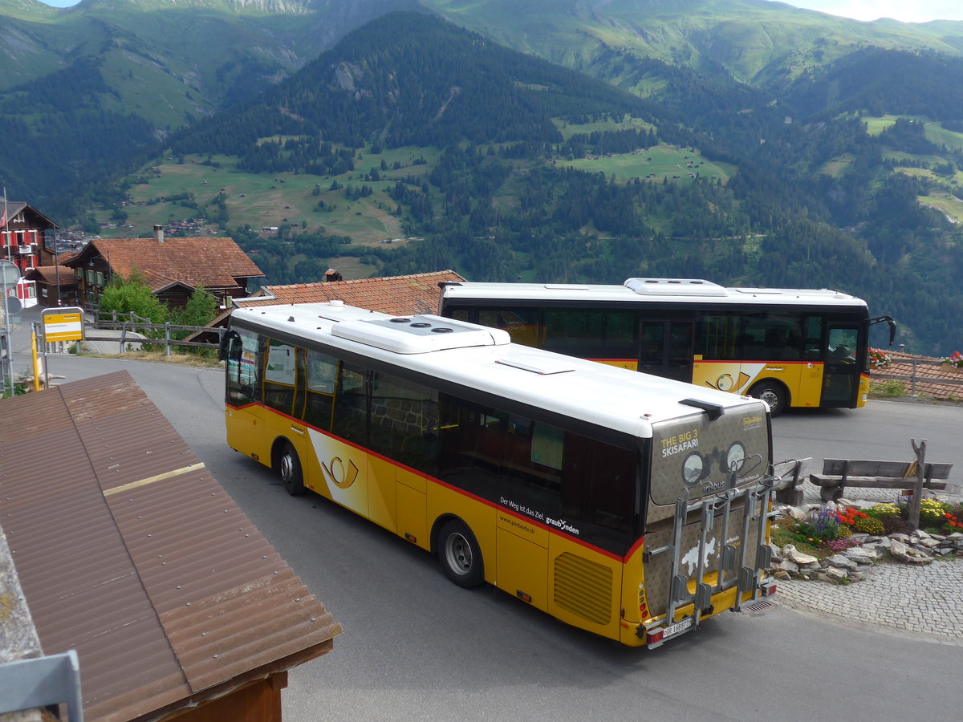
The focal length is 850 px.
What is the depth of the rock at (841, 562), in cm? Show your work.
Endpoints: (824, 559), (857, 565)
Physical size ~ 44.4 cm
Apparent size = sqrt((857 - 824)**2 + (565 - 559)**2) = 34 px
Distance from the camera = focal length * physical size / apparent size = 850 * 44.4 / 34 = 1110.0 cm
